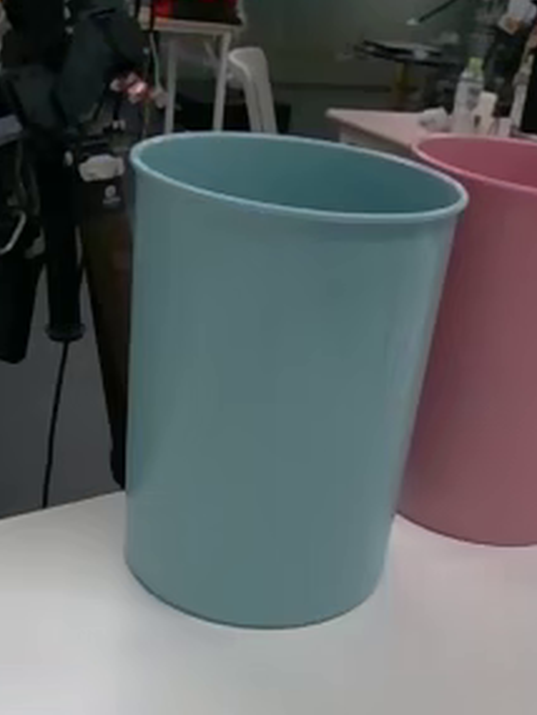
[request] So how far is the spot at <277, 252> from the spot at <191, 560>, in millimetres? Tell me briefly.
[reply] Around 160 millimetres, point to point.
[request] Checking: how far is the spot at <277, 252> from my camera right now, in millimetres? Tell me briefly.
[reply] I'd say 382 millimetres.
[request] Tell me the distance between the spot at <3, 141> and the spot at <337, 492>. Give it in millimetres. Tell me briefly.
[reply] 288 millimetres
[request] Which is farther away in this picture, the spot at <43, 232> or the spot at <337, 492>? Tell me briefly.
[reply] It's the spot at <43, 232>.
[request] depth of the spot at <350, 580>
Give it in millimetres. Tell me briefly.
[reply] 478 millimetres from the camera.
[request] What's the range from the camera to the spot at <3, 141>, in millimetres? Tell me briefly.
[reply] I'd estimate 574 millimetres.
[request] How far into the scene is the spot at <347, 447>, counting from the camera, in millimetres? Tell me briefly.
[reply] About 434 millimetres from the camera.
